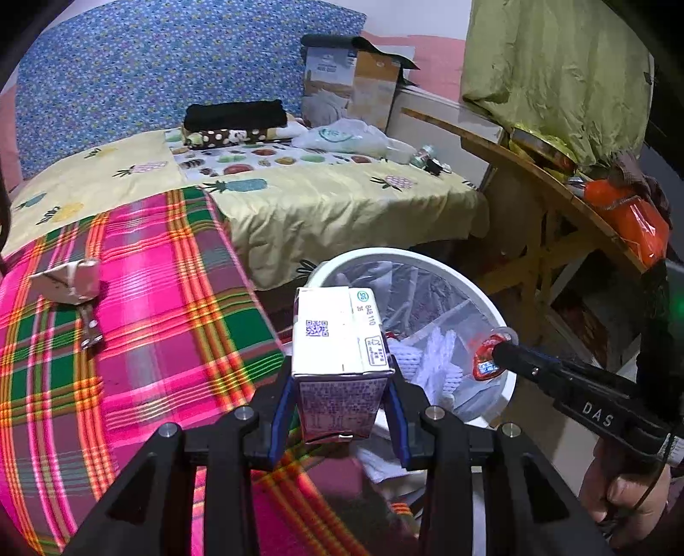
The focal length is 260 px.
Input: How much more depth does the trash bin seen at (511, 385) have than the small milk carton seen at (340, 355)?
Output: around 0.118 m
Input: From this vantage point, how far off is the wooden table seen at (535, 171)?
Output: around 0.289 m
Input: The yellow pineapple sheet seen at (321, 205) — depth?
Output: around 0.591 m
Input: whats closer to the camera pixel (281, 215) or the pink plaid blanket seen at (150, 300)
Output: the pink plaid blanket seen at (150, 300)
